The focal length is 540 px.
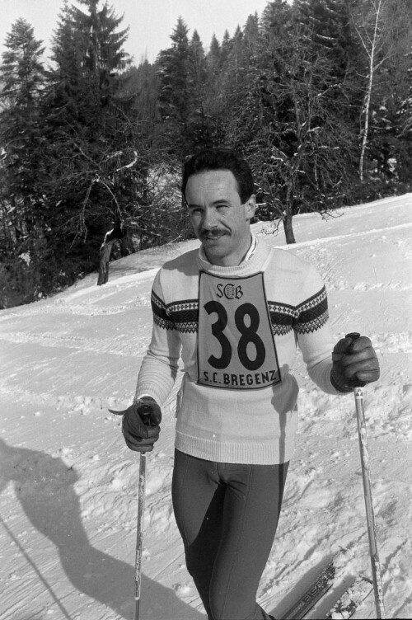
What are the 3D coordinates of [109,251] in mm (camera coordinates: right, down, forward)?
(-3476, -2115, 19281)

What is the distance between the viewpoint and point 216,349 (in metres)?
1.96

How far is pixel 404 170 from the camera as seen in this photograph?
1008 inches

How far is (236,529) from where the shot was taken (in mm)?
1793

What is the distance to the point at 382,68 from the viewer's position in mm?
24719

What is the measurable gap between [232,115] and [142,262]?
28.3 ft

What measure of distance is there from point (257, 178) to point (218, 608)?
14.3 meters

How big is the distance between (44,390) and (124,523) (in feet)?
13.4

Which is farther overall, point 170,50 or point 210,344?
point 170,50

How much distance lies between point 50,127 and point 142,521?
24509mm

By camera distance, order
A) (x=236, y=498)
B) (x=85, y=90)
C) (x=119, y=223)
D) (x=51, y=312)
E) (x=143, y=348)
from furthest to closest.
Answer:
(x=85, y=90)
(x=119, y=223)
(x=51, y=312)
(x=143, y=348)
(x=236, y=498)

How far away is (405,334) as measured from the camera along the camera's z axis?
639cm

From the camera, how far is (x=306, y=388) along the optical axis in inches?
219

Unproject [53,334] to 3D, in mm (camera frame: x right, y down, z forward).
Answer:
(-3172, 507, 11203)

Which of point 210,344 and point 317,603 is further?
point 317,603

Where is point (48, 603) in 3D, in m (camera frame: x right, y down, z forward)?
(-0.91, 1.70, 3.11)

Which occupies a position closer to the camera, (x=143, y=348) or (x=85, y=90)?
(x=143, y=348)

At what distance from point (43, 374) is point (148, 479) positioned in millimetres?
4470

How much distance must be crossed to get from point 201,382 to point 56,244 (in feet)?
81.4

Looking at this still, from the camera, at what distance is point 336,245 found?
37.2 feet

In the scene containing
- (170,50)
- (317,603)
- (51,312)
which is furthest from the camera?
(170,50)

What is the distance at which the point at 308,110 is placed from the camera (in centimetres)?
1586

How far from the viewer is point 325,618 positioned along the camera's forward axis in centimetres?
254
